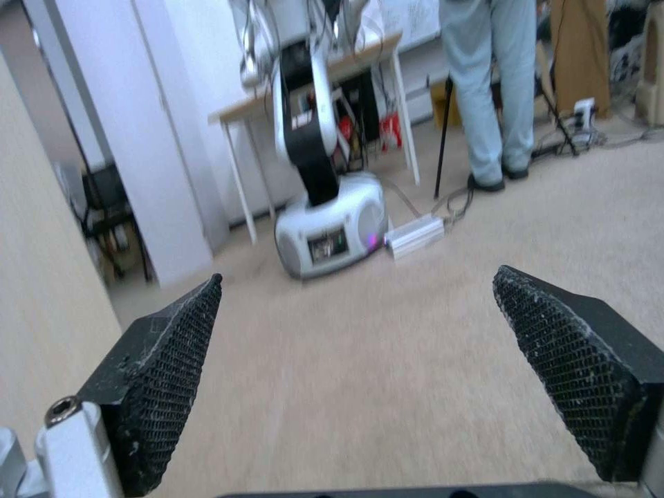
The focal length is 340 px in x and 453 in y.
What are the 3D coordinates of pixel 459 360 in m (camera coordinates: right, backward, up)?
(0.316, -0.830, -0.205)

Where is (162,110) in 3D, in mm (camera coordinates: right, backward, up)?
(-1057, -2084, 653)

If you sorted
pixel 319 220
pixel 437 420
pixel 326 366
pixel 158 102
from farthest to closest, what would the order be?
pixel 158 102
pixel 319 220
pixel 326 366
pixel 437 420

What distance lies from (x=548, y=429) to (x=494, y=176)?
1.12m

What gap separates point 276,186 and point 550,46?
1943mm

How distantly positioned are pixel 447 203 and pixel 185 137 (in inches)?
72.66

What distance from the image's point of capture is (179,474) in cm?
87.5

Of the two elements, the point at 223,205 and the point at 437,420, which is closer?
the point at 437,420

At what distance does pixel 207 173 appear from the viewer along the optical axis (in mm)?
2635

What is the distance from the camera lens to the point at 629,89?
1.80 meters

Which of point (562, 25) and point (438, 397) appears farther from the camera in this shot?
point (562, 25)

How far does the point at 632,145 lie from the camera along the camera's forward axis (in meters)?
1.44

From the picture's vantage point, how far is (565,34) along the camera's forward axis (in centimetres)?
192.2

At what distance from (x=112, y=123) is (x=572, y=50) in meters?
2.73

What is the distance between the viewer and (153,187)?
2.15 m

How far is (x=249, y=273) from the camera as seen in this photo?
6.545ft

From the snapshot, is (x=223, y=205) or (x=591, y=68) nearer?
(x=591, y=68)

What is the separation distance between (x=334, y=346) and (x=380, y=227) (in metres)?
0.53

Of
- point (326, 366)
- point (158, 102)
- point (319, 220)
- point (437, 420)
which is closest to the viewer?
point (437, 420)

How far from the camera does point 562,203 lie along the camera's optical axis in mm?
1281

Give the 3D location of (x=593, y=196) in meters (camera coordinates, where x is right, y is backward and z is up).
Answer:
(0.964, -1.231, 0.147)

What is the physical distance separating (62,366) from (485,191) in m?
1.79

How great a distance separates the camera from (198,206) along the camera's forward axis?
7.651 ft
